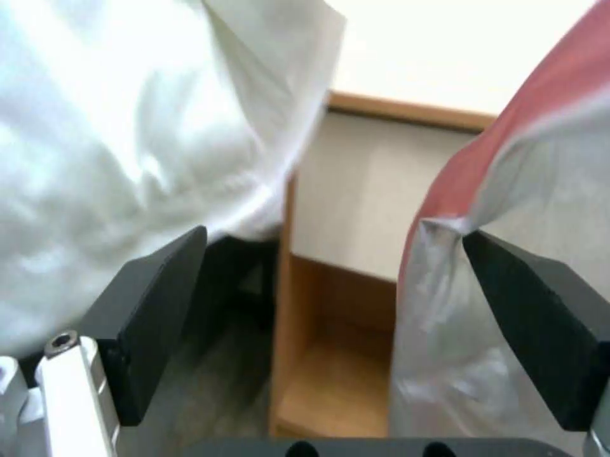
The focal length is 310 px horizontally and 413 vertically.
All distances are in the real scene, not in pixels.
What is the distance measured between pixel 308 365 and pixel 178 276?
1.806 ft

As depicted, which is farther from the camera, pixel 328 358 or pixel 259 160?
pixel 328 358

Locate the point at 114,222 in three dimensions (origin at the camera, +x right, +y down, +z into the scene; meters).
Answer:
(-0.108, -0.001, 0.175)

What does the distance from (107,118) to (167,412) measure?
18.43 inches

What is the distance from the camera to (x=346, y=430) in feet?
1.675

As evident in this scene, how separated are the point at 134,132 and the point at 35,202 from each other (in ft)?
0.170

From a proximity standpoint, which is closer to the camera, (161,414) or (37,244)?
(37,244)

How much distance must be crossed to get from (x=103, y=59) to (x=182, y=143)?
55 millimetres

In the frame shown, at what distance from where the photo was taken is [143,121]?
0.174 meters

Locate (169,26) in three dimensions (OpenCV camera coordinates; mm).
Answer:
(-79, -87, 181)

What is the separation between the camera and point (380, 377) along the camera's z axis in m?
0.616

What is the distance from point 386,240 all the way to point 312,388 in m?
0.289

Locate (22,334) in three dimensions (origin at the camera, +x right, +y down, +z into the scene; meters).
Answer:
(-0.142, 0.041, 0.155)

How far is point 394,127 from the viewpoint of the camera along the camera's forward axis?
36.4 cm

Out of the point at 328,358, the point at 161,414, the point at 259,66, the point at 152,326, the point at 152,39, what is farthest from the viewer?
the point at 328,358

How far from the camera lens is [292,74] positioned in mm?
263

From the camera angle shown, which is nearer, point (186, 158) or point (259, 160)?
point (186, 158)

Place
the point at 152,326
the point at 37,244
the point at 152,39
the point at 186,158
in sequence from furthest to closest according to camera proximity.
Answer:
the point at 186,158, the point at 152,39, the point at 37,244, the point at 152,326

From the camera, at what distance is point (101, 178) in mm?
161

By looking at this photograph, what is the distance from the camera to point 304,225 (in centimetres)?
42.5

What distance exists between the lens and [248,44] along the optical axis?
239 millimetres

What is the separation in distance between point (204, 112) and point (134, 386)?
0.159 m

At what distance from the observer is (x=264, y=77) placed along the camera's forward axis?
0.255 meters
